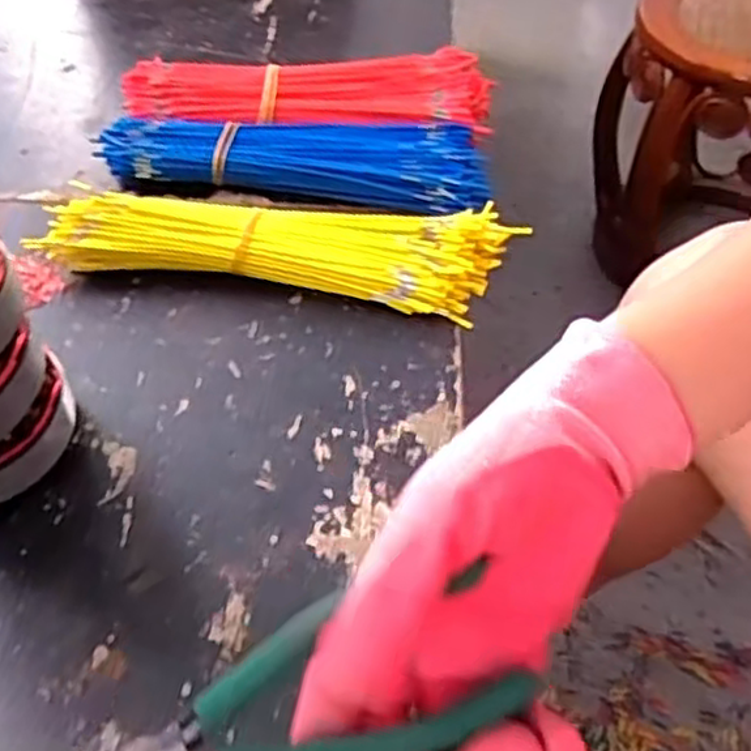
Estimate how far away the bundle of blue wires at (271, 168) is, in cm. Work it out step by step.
Opposite edges: (103, 161), (486, 169)
Actual span ≈ 25.4 cm
Apparent span = sqrt((486 - 103)^2 + (169 - 161)^2) = 383 px
Focal length ≈ 870 px
Depth = focal length * actual span / apparent span = 870 * 25.4 / 383 = 57.7 cm
